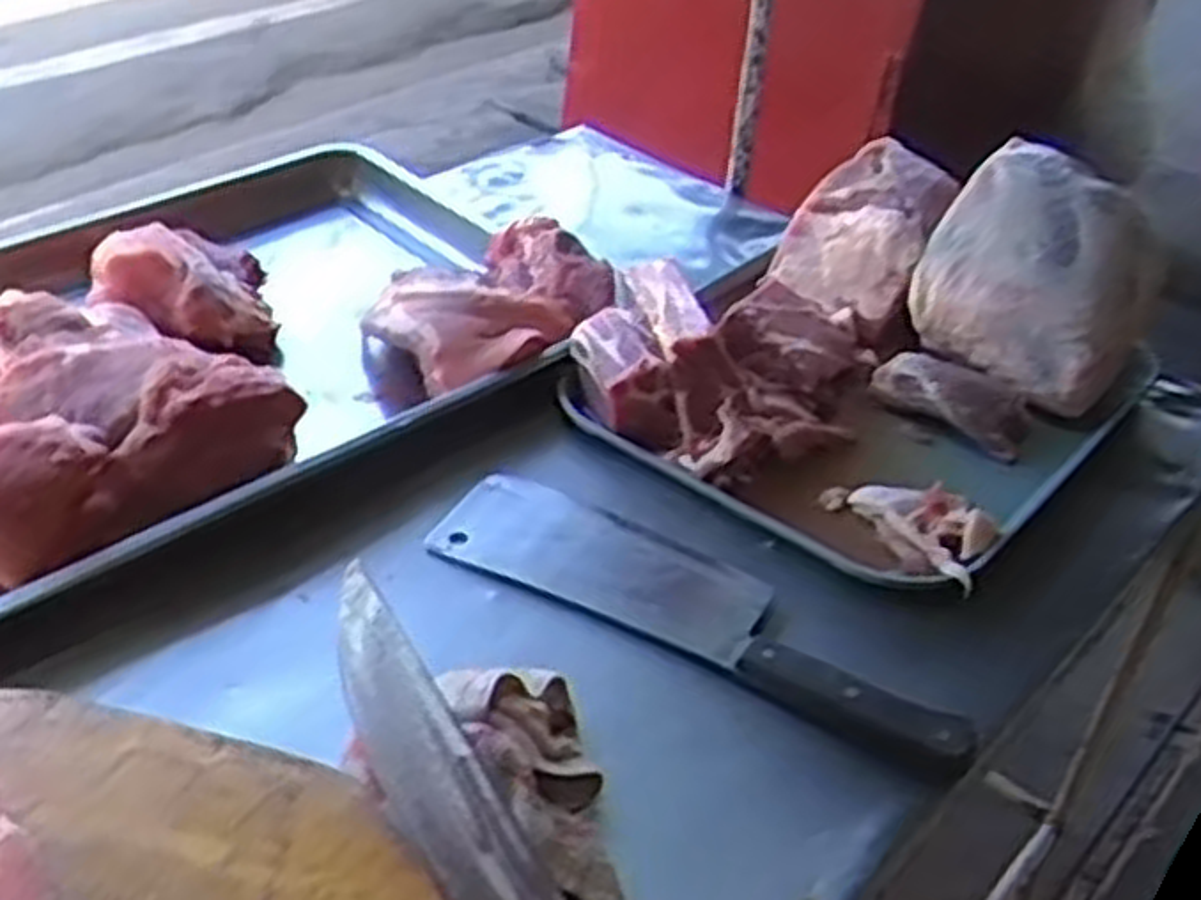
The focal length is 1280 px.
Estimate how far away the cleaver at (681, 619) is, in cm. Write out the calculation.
Edges: (457, 504), (976, 735)
Actual size ~ 35.2 cm
Size in the image = sqrt((976 - 457)**2 + (735 - 504)**2) = 568 px
Depth = focal length * actual size / size in the image = 1280 * 35.2 / 568 = 79.3 cm
